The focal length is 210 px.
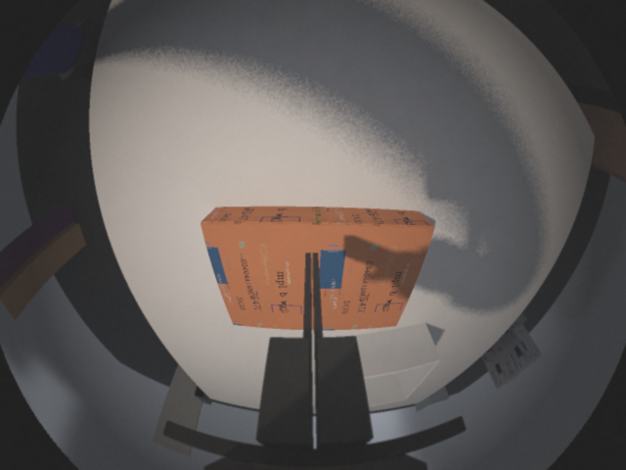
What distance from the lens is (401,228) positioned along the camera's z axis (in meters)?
0.152

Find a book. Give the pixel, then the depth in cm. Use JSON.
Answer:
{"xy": [350, 262], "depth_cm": 16.8}

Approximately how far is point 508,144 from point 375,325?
0.259 m

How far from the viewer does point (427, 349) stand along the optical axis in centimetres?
22.9

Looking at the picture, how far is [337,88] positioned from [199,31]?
0.454 feet

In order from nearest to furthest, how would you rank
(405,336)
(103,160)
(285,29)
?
(285,29)
(103,160)
(405,336)

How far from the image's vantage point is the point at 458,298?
0.246m

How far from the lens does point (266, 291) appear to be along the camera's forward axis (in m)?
0.184

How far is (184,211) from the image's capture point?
0.180 meters

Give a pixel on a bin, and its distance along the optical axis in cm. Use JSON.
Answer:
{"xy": [394, 358], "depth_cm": 22.9}

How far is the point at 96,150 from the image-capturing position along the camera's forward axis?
13.6 cm

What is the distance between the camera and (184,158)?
154 mm

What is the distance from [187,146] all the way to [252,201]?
8.2 cm

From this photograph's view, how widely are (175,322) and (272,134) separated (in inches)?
13.17

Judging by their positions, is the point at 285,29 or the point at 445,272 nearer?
the point at 285,29

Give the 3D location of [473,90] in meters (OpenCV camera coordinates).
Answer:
(0.152, -0.136, 0.117)

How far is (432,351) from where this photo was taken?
224 millimetres

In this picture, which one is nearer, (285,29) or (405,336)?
(285,29)

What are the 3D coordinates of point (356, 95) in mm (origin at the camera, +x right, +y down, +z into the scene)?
(34, -109, 133)
